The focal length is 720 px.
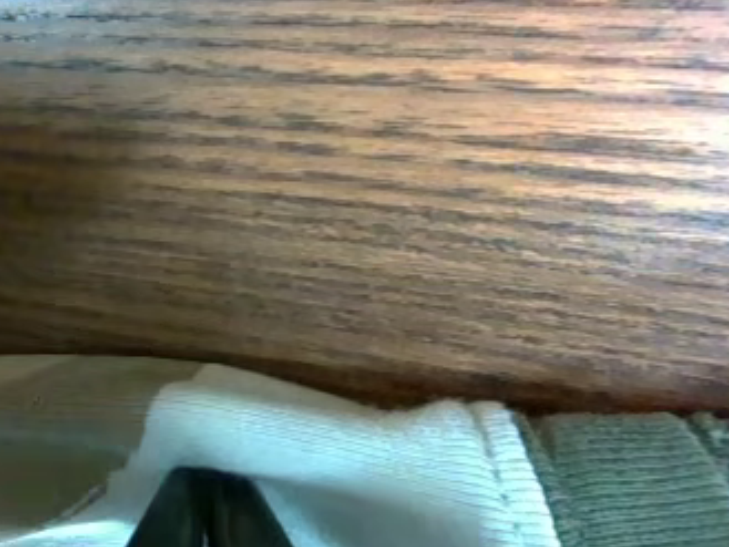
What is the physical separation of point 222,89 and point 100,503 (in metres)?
0.055

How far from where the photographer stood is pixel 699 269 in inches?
3.15

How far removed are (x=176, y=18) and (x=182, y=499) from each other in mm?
54

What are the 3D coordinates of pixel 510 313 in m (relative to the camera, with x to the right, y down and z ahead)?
(0.016, 0.004, 0.084)

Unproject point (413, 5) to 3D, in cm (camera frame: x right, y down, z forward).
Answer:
(0.5, -2.7, 7.4)

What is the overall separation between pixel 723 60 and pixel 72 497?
0.088 meters

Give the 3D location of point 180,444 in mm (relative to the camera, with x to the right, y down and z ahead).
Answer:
(-22, 21, 86)

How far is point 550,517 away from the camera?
0.266 ft

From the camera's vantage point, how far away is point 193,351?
91 mm

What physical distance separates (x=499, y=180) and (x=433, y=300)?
15 millimetres

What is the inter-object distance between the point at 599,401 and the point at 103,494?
0.200ft

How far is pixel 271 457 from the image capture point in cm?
8.5

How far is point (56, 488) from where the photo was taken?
90 millimetres

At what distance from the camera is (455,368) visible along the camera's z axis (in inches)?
3.44

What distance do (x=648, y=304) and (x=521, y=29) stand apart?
32mm

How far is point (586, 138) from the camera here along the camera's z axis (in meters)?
0.077

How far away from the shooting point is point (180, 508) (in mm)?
77

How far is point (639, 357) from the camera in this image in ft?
0.276
